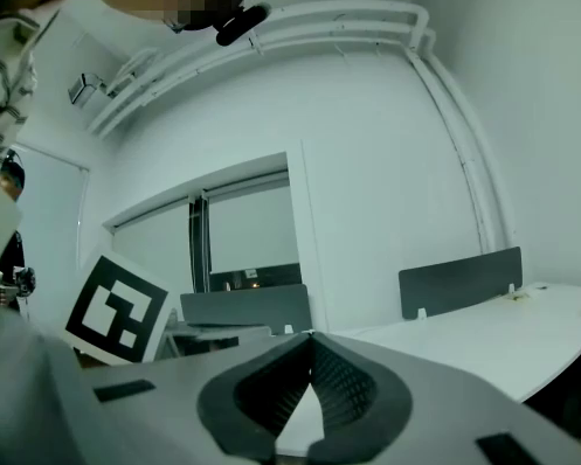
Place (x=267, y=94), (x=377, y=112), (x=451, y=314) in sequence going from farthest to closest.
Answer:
(x=267, y=94) → (x=377, y=112) → (x=451, y=314)

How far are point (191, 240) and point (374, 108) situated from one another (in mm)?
1592

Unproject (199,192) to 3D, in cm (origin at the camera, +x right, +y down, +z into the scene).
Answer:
(-71.7, -32.0, 133.8)

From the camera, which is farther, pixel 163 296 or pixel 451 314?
pixel 451 314

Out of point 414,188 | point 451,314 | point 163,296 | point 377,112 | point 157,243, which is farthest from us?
point 157,243

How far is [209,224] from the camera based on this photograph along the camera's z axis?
51.51 inches

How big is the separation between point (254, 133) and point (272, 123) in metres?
0.143

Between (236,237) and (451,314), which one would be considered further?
(236,237)

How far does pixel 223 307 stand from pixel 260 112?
1.295m

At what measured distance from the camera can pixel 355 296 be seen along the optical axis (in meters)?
0.820

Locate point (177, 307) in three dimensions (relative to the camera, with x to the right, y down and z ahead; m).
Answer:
(-0.906, 0.569, 1.226)

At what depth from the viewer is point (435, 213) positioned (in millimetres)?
782

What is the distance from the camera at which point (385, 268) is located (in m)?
0.807

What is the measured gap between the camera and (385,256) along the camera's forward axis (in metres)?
0.817

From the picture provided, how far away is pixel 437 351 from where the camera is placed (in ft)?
1.230

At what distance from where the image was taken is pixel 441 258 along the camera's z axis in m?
0.737

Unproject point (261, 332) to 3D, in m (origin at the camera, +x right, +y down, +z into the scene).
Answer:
(-0.031, 0.098, 0.160)

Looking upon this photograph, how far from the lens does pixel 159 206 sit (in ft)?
4.661

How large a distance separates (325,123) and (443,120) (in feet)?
2.710

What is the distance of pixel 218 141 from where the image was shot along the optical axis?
120.3cm

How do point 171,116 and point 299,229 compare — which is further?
point 171,116

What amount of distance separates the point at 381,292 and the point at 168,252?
1547 millimetres

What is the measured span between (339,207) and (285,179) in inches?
18.72
